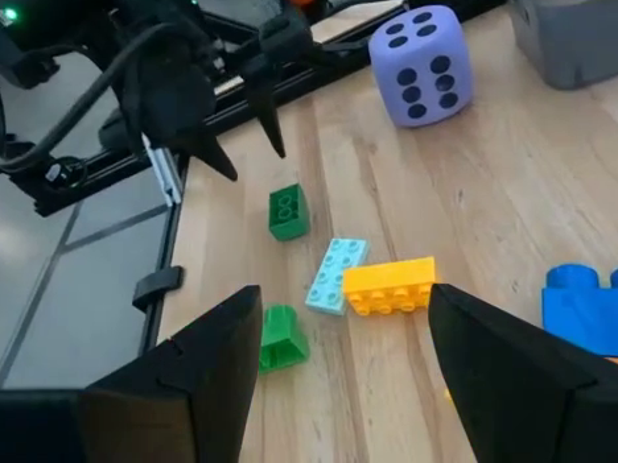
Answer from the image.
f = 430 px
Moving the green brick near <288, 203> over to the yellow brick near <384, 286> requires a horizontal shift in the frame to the right.
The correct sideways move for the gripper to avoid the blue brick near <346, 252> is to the left.
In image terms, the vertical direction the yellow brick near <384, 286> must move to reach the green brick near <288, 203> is up.
